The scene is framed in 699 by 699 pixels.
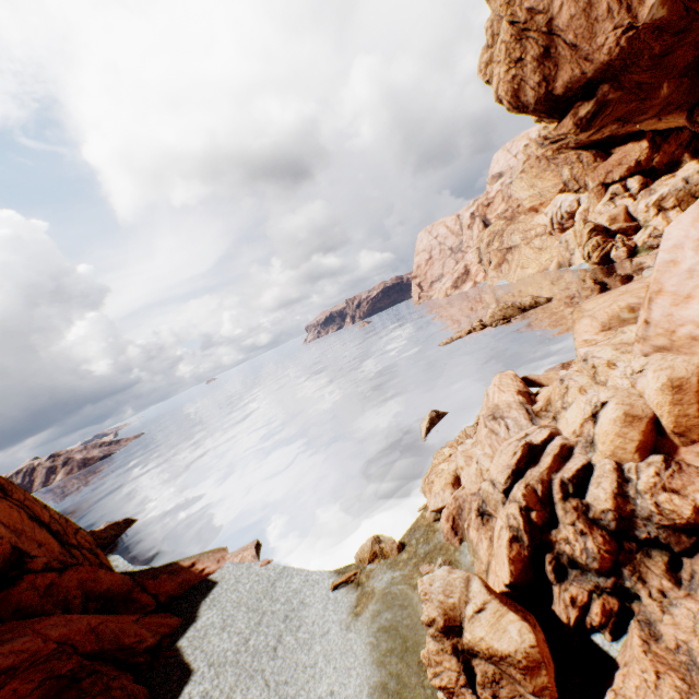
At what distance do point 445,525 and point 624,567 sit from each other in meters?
6.56

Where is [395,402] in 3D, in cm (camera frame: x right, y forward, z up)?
(517, 3891, -590)

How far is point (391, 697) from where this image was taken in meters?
10.3

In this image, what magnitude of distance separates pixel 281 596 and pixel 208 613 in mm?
3684

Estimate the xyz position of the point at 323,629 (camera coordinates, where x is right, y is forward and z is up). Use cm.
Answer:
(-102, 1384, -1109)

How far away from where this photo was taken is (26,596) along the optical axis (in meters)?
17.0

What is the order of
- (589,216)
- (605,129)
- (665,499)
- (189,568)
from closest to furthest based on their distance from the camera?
1. (665,499)
2. (189,568)
3. (605,129)
4. (589,216)

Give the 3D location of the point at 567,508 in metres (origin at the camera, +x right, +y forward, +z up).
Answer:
(6.50, 10.43, -4.74)

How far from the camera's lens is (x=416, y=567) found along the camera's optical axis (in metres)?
15.1

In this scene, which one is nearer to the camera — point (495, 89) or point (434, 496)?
point (434, 496)

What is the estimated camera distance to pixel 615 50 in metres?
26.8

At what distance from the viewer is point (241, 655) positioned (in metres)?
13.7

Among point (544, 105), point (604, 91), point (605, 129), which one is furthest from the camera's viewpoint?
point (605, 129)

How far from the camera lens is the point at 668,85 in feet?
97.3

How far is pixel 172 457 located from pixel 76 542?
4469 cm

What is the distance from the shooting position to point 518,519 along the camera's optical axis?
35.0ft

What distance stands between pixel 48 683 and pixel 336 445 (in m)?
24.7

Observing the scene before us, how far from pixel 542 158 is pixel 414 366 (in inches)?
2494

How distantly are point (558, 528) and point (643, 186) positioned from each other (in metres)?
71.8

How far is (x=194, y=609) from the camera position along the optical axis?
58.0 feet

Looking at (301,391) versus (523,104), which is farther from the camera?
(301,391)

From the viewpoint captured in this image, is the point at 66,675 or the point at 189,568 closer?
the point at 66,675

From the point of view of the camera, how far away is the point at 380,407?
39.5m
